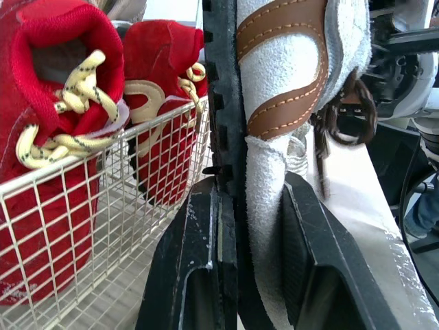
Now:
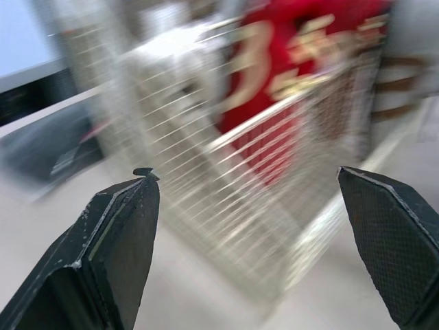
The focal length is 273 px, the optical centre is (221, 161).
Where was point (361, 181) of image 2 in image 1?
on the gripper
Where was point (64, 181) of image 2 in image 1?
out of view
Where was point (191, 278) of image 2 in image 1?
out of view
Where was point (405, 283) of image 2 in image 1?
on the gripper
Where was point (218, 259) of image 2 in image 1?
out of view
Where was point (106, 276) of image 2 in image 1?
on the gripper
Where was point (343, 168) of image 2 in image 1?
on the gripper
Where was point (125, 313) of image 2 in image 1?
on the gripper
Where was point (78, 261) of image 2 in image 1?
on the gripper
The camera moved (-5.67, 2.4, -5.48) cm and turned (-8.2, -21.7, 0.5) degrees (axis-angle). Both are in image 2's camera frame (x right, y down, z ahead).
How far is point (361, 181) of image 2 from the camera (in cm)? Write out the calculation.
In image 1: it moves with the camera, so can't triangulate
Estimated depth ~ 8.6 cm
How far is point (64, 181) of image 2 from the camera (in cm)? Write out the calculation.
In image 1: out of view, so can't triangulate
Estimated depth ~ 33.7 cm
